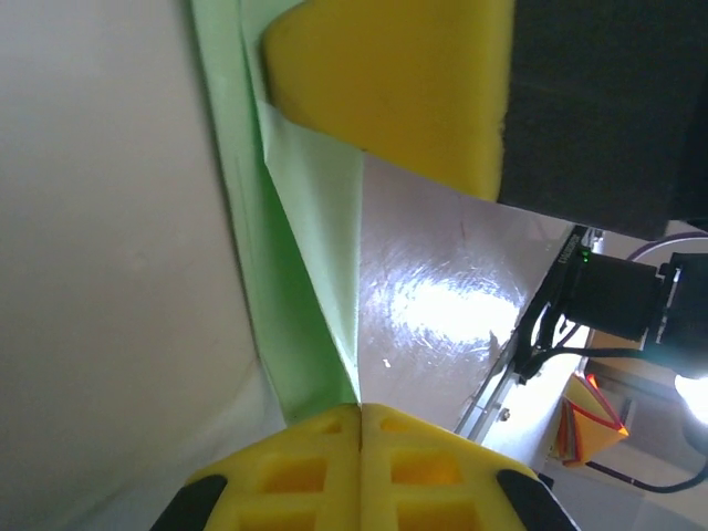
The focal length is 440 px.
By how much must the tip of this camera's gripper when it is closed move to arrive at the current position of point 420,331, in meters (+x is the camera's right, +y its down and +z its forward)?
(0.023, -0.010, 0.069)

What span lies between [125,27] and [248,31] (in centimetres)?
2.0

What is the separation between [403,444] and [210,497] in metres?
0.03

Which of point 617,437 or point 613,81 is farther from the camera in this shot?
point 617,437

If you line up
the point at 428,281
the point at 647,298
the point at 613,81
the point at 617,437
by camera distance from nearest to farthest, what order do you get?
1. the point at 613,81
2. the point at 428,281
3. the point at 647,298
4. the point at 617,437

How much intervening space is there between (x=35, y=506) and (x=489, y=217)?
0.17 m

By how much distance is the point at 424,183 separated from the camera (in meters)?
0.13

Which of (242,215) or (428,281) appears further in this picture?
(428,281)

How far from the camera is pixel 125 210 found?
6.3cm

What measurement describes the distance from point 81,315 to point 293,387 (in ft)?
0.16

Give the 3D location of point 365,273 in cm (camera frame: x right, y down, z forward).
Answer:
(0.3, 0.2, 12.0)

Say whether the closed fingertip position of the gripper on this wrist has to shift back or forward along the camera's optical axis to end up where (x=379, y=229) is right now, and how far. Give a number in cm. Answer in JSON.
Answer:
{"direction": "forward", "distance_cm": 2.6}

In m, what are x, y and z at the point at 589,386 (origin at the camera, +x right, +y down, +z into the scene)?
(0.368, 0.191, 0.676)

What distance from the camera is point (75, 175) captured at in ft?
0.18

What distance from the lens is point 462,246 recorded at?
17.4cm

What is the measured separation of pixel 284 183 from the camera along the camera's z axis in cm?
8.1

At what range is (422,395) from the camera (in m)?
0.18

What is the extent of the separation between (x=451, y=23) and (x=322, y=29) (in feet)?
0.07

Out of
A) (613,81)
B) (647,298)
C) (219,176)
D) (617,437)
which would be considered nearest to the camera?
(613,81)

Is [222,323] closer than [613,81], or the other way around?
[613,81]

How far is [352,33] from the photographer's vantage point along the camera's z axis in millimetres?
61

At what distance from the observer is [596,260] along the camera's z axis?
34.9 centimetres

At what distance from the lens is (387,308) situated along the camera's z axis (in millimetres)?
136

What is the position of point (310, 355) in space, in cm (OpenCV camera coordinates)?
(-1.0, 2.1, 10.0)

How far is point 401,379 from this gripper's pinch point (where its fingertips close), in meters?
0.07

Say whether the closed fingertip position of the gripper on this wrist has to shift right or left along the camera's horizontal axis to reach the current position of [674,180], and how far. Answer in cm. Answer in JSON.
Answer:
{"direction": "right", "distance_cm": 4.1}

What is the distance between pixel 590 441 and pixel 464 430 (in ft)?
1.82
